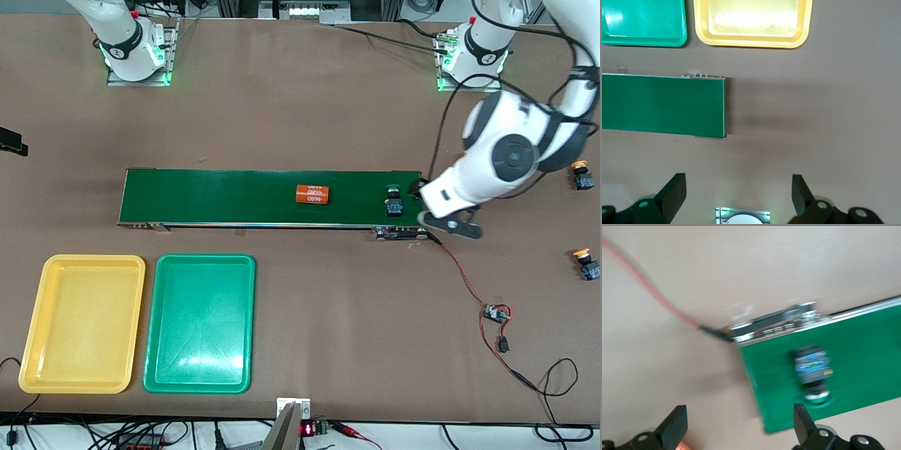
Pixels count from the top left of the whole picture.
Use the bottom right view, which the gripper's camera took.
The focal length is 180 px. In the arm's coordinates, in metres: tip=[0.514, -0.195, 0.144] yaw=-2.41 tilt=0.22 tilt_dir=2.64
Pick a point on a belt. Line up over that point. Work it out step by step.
Belt: pixel (863, 362)
Going straight down, the gripper lands at: (740, 350)
Gap right in the picture ≈ 0.175 m
Gap up in the picture ≈ -0.001 m
Picture right, in the arm's axes = (cos(yaw), sin(yaw)) = (cos(-2.41), sin(-2.41)) = (-0.744, -0.668)
Picture up, in the arm's axes = (-sin(yaw), cos(yaw)) = (0.668, -0.744)
Move = gap right × picture right + gap up × picture up = 0.175 × (-0.744, -0.668) + (-0.001) × (0.668, -0.744) = (-0.131, -0.116) m
New position = tip + move = (0.514, -0.195) + (-0.131, -0.116) = (0.383, -0.311) m
Length of the move = √((-0.131)² + (-0.116)²) = 0.175 m
Already lined up (within 0.02 m)? 0.175 ≥ 0.02, so no
